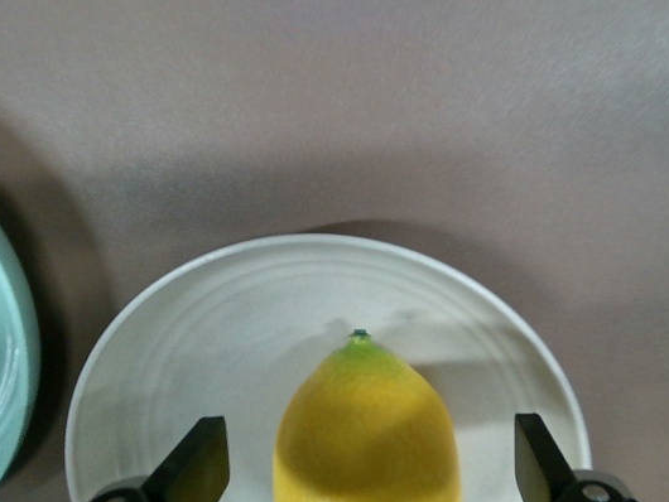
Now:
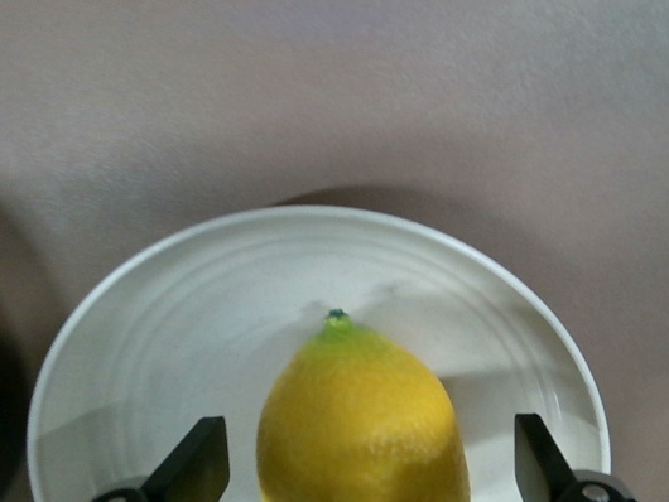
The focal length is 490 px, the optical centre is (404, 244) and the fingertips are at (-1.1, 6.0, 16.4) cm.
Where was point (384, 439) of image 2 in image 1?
[394, 449]
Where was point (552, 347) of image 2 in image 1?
[545, 383]
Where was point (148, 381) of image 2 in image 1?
[177, 373]
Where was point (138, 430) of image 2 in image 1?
[161, 417]
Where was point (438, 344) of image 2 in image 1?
[446, 371]
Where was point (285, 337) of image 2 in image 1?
[309, 347]
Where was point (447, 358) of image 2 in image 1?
[451, 384]
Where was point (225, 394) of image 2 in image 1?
[247, 392]
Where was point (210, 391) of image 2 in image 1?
[233, 388]
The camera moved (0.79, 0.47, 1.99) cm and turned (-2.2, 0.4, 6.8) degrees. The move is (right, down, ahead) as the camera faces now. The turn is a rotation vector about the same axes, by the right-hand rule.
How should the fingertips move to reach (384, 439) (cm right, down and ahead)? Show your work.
Same point in image 1: (394, 449)
Lens distortion: small
Without the rotation = (394, 449) rotated by (2.2, -0.4, -6.8) degrees = (414, 427)
Shift in x = 414 - 384 = 30 px
Pixels from centre = 414 - 404 = 10 px
Depth = (focal length * move right - pixels from centre * move ahead) / shift = (490 * 0.79 - 10 * 1.99) / 30 = (387.1 - 19.9) / 30 = 367.2 / 30 = 12.2 cm
Right of the camera = (x - centre x) * depth / focal length = (384 - 404) * 12.2 / 490 = -0.5 cm
Down from the camera = (y - centre y) * depth / focal length = (439 - 244) * 12.2 / 490 = 4.9 cm
Offset = (right, down, depth) - fingertips = (-0.5, 4.9, 12.2) - (-1.1, 6.0, 16.4) = (0.6, -1.1, -4.2) cm
If I closed now, would that point be between the fingertips? maybe
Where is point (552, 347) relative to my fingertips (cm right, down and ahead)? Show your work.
Same point in image 1: (545, 383)
Lens distortion: small
Without the rotation = (545, 383) rotated by (2.2, -0.4, -6.8) degrees = (554, 345)
Shift in x = 554 - 552 = 2 px, too small to triangulate
Depth by eye: about 16.5 cm
Right of the camera = (x - centre x) * depth / focal length = (552 - 404) * 16.5 / 490 = 5.0 cm
Down from the camera = (y - centre y) * depth / focal length = (347 - 244) * 16.5 / 490 = 3.5 cm
Offset = (right, down, depth) - fingertips = (5.0, 3.5, 16.5) - (-1.1, 6.0, 16.4) = (6.1, -2.5, 0.1) cm
If I closed now, would that point be between the fingertips? no
